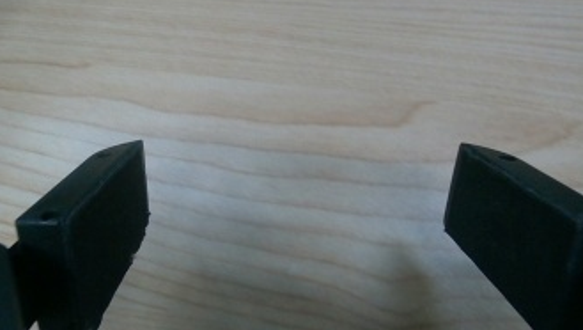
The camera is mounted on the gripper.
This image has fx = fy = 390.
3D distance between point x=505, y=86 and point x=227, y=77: 11 centimetres
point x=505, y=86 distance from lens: 15 centimetres
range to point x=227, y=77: 15 centimetres
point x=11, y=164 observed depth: 13 centimetres
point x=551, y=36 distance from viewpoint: 16 centimetres
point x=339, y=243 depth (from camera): 12 centimetres
